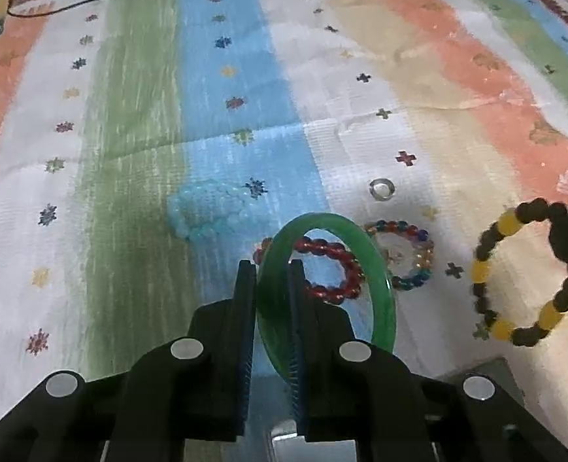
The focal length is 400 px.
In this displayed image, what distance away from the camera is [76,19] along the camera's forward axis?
48.8cm

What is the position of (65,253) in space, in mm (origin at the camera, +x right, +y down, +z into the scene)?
(-180, 23, 297)

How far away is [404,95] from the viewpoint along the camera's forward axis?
405 millimetres

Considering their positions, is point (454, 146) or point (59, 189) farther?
point (454, 146)

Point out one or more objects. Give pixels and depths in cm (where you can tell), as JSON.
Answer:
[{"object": "small clear ring", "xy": [382, 188]}, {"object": "red bead bracelet", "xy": [338, 262]}, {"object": "yellow-and-dark bead bracelet", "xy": [501, 269]}, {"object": "striped cloth", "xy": [328, 59], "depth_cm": 43.5}, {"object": "pale blue bead bracelet", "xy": [207, 213]}, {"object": "multicoloured bead bracelet", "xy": [413, 256]}]

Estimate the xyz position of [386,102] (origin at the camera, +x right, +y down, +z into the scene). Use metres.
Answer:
(0.109, -0.132, 0.397)

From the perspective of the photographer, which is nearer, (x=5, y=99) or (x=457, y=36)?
(x=5, y=99)

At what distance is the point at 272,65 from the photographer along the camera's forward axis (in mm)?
432

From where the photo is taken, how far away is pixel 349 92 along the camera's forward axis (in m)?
0.40

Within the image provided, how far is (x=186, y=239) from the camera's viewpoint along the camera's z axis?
314 mm

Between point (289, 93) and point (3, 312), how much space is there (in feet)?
1.14

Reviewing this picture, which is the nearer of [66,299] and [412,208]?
[66,299]

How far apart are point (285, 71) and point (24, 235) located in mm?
323

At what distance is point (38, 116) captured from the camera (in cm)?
38.0

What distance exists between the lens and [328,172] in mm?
350

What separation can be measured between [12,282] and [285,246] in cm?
27.4

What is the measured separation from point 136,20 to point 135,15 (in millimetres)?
18

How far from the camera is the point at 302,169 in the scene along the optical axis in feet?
1.16
